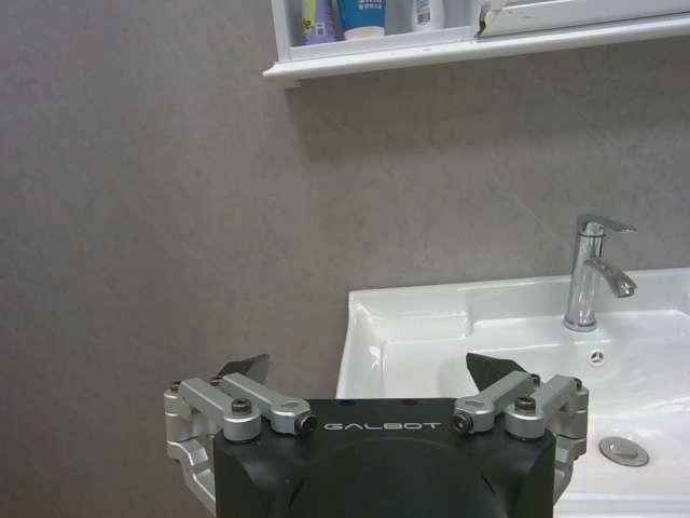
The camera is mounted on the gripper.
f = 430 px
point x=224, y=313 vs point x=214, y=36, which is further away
point x=224, y=313
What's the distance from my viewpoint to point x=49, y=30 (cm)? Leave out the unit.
71.2
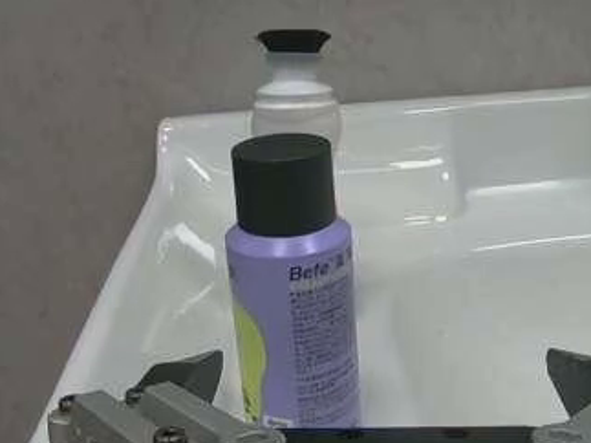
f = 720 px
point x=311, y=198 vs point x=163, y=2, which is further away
point x=163, y=2
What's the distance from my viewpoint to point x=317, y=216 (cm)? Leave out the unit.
24.3
